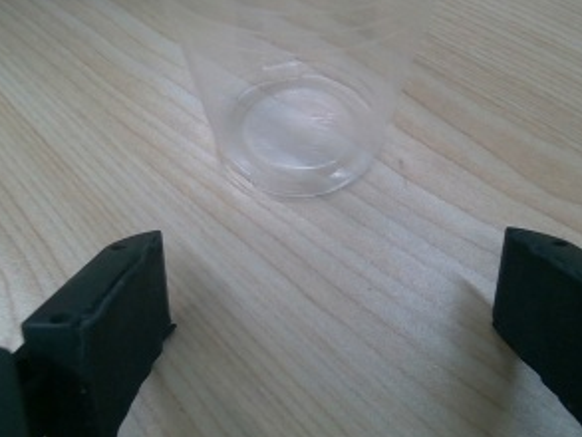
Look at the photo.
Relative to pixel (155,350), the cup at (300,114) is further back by 29 mm.
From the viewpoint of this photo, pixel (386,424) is 90 mm away.
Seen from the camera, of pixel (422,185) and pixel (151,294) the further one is pixel (422,185).
